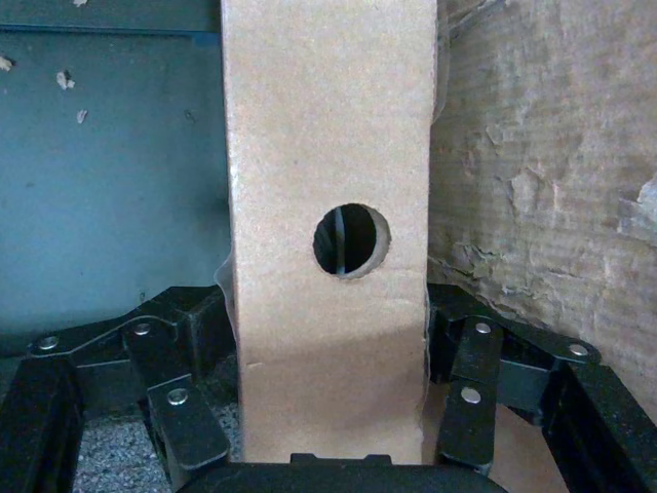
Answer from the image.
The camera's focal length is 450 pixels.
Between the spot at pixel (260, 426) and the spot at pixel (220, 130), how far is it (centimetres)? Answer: 20 centimetres
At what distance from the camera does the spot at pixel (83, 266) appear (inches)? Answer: 10 inches
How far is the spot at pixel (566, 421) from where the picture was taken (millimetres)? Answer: 101 millimetres
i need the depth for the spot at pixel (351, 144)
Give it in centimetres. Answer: 11 centimetres
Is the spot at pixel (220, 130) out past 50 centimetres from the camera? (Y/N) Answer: N
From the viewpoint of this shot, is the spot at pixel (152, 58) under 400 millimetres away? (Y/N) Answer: Y
